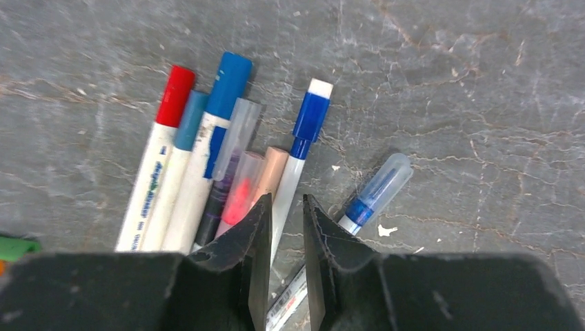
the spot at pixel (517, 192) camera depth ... 6 in.
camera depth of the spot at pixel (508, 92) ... 6 in.
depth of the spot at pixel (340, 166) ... 6 in.
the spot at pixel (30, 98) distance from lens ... 6 in.
